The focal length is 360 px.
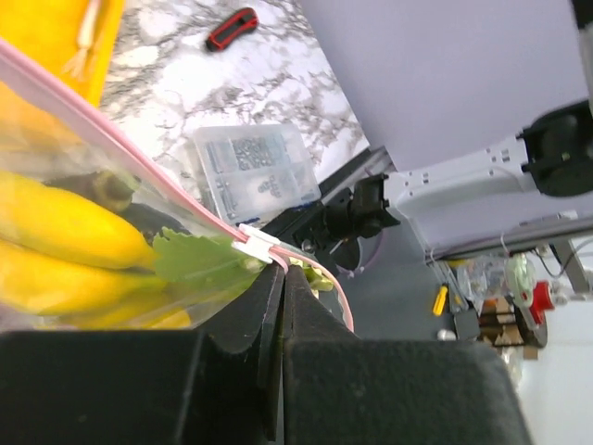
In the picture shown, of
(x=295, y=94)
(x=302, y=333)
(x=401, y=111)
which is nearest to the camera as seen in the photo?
(x=302, y=333)

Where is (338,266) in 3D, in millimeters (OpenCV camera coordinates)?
(73, 73, 669)

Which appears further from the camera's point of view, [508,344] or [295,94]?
[508,344]

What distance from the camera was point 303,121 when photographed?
2.301 feet

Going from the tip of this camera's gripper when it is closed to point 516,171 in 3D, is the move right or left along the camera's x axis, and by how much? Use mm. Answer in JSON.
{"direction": "right", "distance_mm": 270}

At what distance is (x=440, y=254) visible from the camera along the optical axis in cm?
90.2

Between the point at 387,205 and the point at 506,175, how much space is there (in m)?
0.164

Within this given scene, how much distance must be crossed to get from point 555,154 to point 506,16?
36.0 cm

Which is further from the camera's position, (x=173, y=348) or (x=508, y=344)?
(x=508, y=344)

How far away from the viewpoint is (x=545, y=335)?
1.938 meters

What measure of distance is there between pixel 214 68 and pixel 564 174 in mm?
505

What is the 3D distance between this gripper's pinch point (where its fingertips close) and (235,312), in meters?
0.059

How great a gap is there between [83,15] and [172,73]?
12.0cm

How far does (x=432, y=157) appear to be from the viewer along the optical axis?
0.828 metres

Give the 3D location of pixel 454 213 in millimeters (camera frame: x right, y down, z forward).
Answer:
(366, -31, 852)

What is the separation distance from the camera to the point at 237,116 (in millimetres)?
586

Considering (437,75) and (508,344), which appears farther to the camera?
(508,344)

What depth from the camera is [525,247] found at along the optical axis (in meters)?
0.790

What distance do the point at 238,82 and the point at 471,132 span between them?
487 millimetres

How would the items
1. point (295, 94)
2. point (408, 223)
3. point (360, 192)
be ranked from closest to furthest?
point (360, 192) → point (295, 94) → point (408, 223)

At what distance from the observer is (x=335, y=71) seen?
2.755 feet

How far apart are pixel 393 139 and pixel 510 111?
0.246 meters

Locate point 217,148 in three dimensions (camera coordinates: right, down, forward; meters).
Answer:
(-0.112, -0.107, 0.495)

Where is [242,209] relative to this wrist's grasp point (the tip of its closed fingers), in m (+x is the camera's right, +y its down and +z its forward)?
(-0.074, -0.044, 0.366)

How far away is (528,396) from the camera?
252.0cm

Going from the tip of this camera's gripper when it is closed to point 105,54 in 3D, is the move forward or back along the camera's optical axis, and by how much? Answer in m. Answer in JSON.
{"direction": "forward", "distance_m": 0.239}

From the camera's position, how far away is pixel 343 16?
773mm
